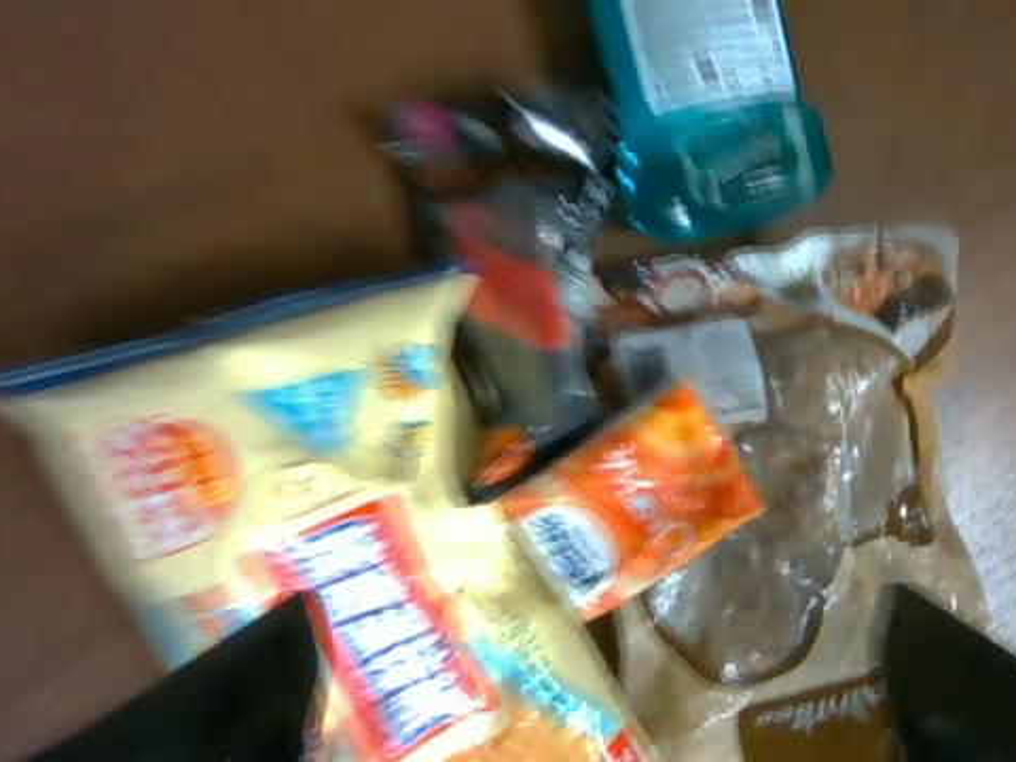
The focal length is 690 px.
**Question:** Grasp planning: width of the small orange packet?
a) 9 centimeters
b) 5 centimeters
**Answer:** b

